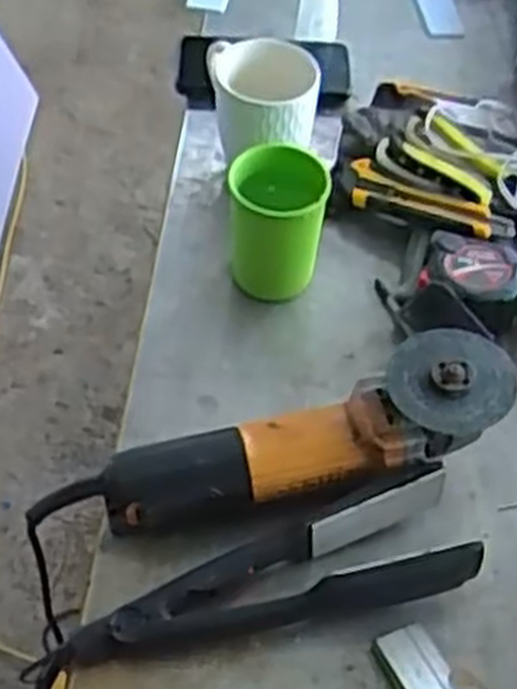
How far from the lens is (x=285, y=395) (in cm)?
76.8

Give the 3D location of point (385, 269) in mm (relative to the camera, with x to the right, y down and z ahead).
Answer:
(107, -62, 843)

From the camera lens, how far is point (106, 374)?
163.4 cm

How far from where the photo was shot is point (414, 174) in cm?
87.2

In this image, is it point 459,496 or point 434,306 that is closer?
point 459,496

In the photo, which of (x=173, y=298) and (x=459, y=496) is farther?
(x=173, y=298)

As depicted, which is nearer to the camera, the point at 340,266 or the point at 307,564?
the point at 307,564

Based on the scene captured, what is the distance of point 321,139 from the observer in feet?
3.113

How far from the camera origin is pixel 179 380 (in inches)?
29.97

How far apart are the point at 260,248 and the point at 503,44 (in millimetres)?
457

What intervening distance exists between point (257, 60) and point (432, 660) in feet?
1.653

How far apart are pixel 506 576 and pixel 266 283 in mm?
298

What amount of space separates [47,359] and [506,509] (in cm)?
110.0

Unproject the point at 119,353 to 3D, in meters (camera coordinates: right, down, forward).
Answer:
(-0.230, 0.017, 1.665)

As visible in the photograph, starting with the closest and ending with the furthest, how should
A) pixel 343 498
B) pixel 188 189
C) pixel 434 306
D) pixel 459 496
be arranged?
pixel 343 498 < pixel 459 496 < pixel 434 306 < pixel 188 189

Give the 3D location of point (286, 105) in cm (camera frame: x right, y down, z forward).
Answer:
(2.3, -18.7, 81.4)

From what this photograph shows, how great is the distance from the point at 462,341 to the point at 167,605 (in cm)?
26.7

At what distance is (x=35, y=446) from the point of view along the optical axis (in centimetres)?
158.4

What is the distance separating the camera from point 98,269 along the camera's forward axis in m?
1.827

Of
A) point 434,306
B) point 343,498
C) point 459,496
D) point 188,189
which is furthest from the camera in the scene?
point 188,189

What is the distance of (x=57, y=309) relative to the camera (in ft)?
5.742

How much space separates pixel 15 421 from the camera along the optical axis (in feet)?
5.279

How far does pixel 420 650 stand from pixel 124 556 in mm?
217
